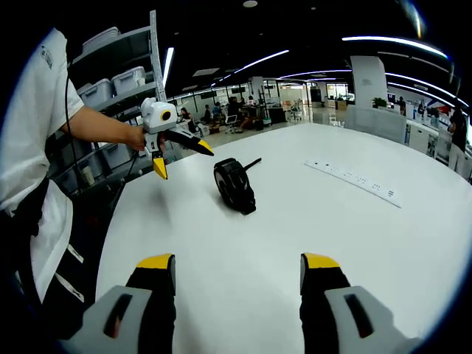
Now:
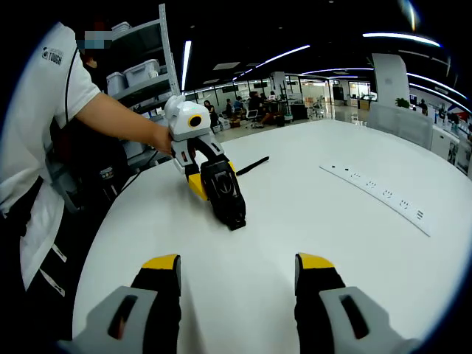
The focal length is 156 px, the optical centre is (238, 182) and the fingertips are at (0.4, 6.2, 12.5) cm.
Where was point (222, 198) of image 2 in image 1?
[236, 191]
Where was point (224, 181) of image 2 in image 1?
[239, 175]
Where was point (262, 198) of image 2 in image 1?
[258, 199]
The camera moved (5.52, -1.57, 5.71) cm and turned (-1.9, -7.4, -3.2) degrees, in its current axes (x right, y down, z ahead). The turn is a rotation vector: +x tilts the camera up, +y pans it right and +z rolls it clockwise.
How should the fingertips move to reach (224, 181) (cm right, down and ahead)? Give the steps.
Match in image 1: (239, 175)
Lens distortion: small
Corrected for the turn = (239, 175) rotated by (1.9, 7.4, 3.2) degrees = (260, 170)
Shift in x = 260 - 224 = 36 px
Pixels from centre = 260 - 238 = 22 px
Depth = (focal length · move right - pixels from centre · move ahead) / shift = (156 · 5.52 - 22 · 5.71) / 36 = (861.12 - 125.62) / 36 = 735.5 / 36 = 20.4 cm
Right of the camera = (x - centre x) · depth / focal length = (224 - 238) · 20.4 / 156 = -1.8 cm
Down from the camera = (y - centre y) · depth / focal length = (181 - 182) · 20.4 / 156 = -0.1 cm
From the fingertips = (right, down, depth) - fingertips = (-1.8, -0.1, 20.4) - (0.4, 6.2, 12.5) = (-2.2, -6.3, 7.9) cm
Between the fingers? no
